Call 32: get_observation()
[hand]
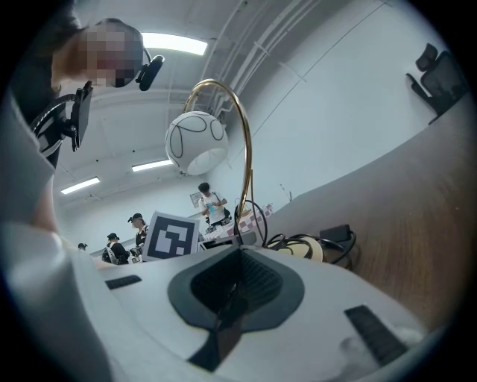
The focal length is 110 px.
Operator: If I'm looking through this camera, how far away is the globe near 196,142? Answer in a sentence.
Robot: It's roughly 0.17 m from the lens.
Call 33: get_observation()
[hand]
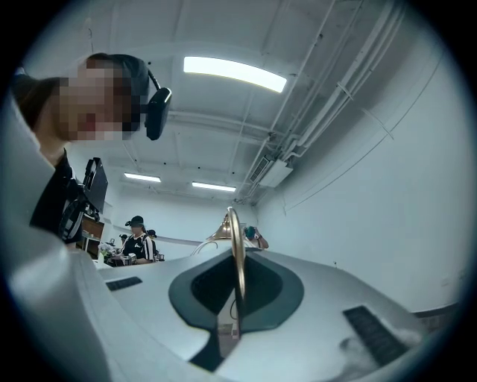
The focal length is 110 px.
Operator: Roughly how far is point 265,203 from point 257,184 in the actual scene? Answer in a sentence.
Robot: The distance is about 0.87 m.
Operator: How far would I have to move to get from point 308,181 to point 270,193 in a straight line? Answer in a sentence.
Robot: It's about 1.51 m.
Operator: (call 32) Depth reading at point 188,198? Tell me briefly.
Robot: Close to 3.90 m.
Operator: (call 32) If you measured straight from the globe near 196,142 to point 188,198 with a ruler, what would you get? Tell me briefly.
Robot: Roughly 4.15 m.
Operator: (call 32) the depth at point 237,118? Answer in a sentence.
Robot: Point 237,118 sits about 2.38 m away.
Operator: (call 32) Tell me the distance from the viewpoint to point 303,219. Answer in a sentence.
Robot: It's roughly 0.33 m from the lens.
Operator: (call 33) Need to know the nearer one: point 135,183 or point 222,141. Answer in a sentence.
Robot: Point 222,141 is closer.
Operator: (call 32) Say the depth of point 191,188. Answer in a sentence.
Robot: I'd estimate 4.07 m.
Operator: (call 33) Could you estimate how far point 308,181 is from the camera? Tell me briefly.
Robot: 2.06 m or so.
